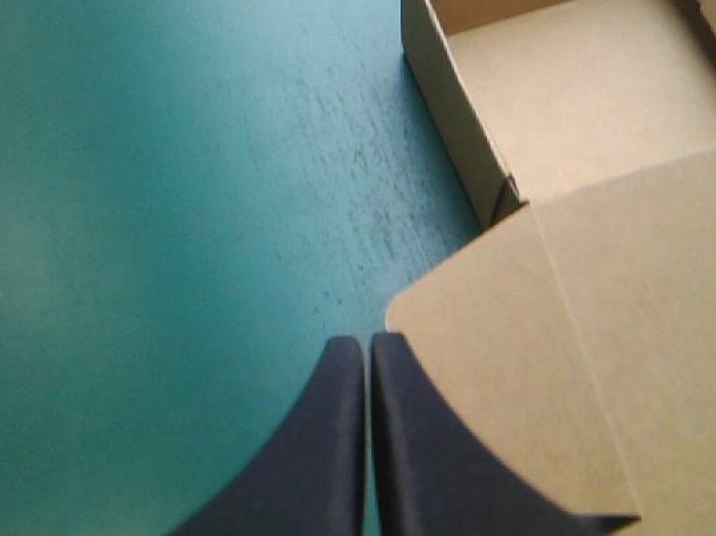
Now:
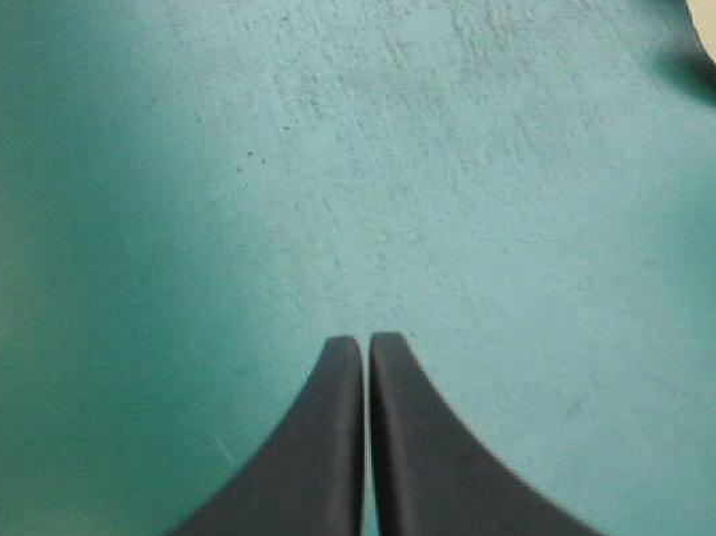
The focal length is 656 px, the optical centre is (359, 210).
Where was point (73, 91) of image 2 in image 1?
[166, 227]
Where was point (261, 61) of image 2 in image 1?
[337, 198]
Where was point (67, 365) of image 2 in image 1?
[165, 508]
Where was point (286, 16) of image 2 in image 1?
[361, 149]
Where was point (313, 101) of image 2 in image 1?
[386, 241]
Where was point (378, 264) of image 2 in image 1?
hidden
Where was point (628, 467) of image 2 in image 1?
out of view
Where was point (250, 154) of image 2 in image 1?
[327, 296]
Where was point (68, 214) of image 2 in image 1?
[163, 355]
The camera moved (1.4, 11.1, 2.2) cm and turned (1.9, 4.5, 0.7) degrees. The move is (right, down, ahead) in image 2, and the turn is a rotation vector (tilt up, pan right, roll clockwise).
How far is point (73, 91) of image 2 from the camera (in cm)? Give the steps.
In image 1: (166, 227)
Lens distortion: small
Without the rotation = (166, 227) rotated by (-1.9, -4.5, -0.7) degrees = (109, 252)
Shift in y = 252 - 91 = 161 px
Pixels from centre = 252 - 210 = 42 px
Depth = (focal length * move down - pixels from centre * move ahead) / shift = (656 * 11.1 - 42 * 2.2) / 161 = (7281.6 - 92.4) / 161 = 7189.2 / 161 = 44.7 cm
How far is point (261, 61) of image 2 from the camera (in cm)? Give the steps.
In image 1: (337, 198)
Lens distortion: small
Without the rotation = (337, 198) rotated by (-1.9, -4.5, -0.7) degrees = (285, 220)
Shift in y = 220 - 61 = 159 px
Pixels from centre = 220 - 210 = 10 px
Depth = (focal length * move down - pixels from centre * move ahead) / shift = (656 * 11.1 - 10 * 2.2) / 159 = (7281.6 - 22) / 159 = 7259.6 / 159 = 45.7 cm
